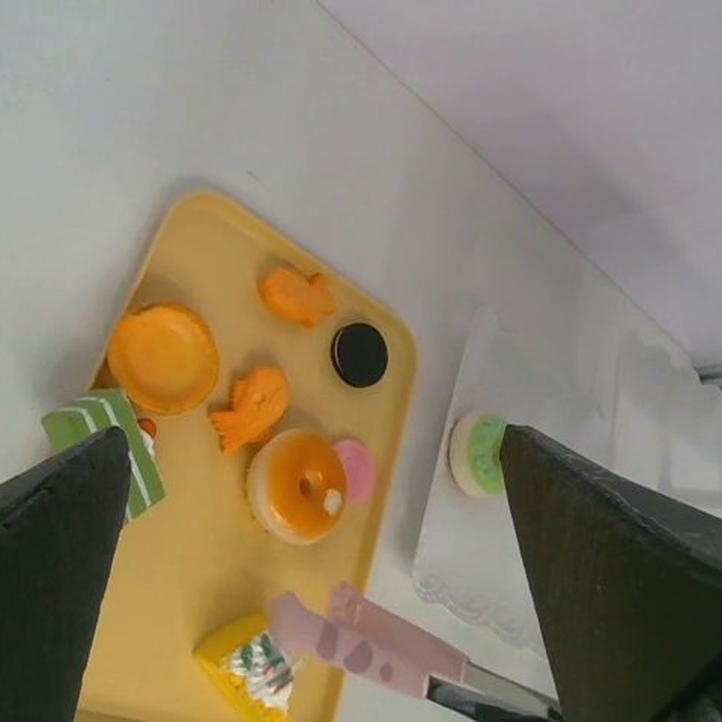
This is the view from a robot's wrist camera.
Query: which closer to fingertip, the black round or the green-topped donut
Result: black round
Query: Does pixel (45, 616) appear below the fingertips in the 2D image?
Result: yes
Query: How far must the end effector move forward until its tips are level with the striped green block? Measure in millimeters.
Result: 100
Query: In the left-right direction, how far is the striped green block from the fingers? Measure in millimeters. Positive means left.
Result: 105
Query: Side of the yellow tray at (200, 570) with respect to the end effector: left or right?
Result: left
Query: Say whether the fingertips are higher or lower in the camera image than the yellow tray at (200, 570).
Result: higher
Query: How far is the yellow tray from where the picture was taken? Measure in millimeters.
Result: 373
